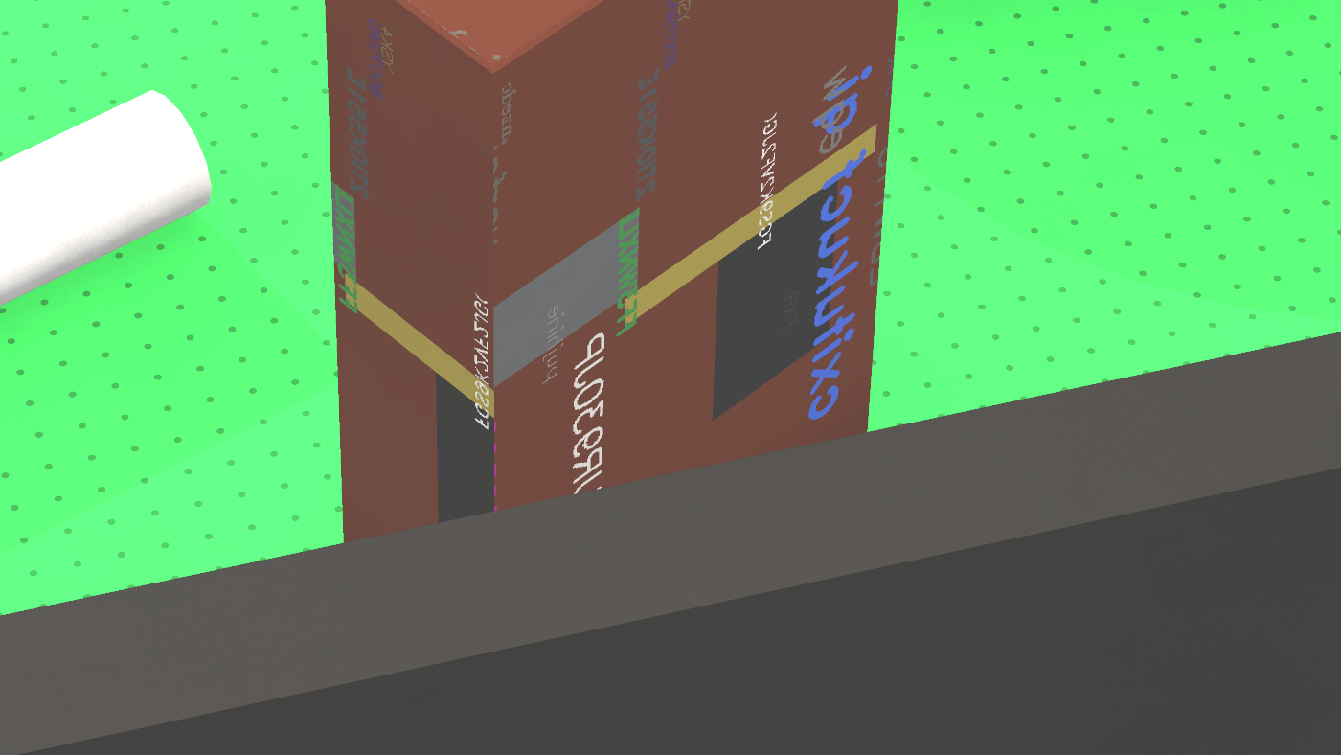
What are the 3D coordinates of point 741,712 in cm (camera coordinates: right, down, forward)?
(0.8, 3.9, 64.3)

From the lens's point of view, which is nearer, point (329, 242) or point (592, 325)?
point (592, 325)

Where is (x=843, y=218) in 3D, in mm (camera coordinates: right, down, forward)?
(30, -28, 978)

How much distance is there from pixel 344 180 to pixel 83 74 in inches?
7.67

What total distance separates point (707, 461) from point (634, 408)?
34 mm

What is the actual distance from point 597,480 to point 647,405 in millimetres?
16

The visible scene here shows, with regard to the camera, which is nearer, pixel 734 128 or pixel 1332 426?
pixel 1332 426

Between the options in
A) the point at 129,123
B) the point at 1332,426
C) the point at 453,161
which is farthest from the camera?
the point at 129,123

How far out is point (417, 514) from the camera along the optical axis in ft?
3.176

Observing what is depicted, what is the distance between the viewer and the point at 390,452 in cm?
96.3

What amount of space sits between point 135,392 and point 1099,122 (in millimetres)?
201

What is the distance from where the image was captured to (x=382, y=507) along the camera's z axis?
3.203ft

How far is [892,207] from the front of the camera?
108.6 cm

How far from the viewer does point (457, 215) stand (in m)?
0.901

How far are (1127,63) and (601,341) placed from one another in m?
0.210

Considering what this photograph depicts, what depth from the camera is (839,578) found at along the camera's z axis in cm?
63.1

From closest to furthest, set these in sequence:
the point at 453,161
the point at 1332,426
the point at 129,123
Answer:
1. the point at 1332,426
2. the point at 453,161
3. the point at 129,123

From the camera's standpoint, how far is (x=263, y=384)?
1.051 meters

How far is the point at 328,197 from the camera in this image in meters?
1.084

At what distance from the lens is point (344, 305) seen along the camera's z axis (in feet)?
3.106

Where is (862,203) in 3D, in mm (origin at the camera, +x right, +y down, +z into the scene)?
(34, -31, 979)

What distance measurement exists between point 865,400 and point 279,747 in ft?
1.342

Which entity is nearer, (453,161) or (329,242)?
(453,161)
